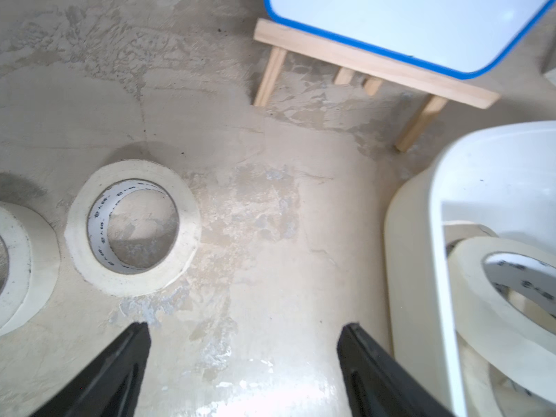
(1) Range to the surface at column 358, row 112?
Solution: 30.1 centimetres
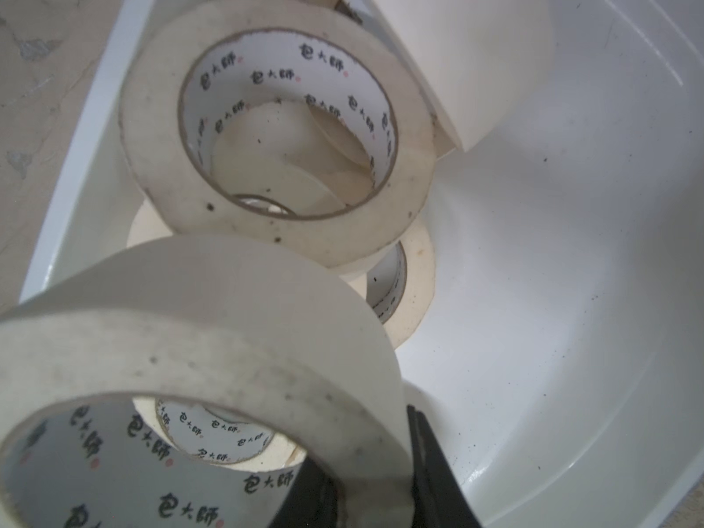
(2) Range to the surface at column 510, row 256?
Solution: 21.9 centimetres
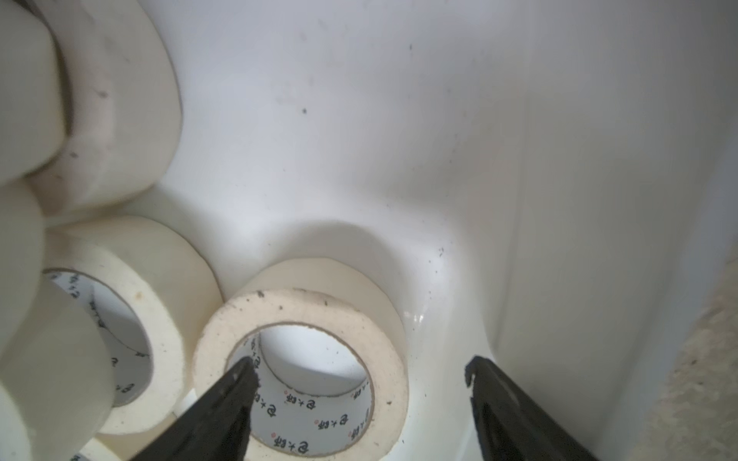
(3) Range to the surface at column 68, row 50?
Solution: 10.0 centimetres
